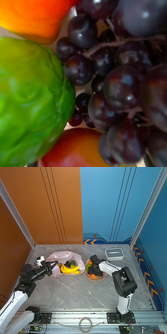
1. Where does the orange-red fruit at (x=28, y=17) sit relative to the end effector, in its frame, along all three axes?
0.032 metres left; 0.093 metres up; 0.006 metres back.
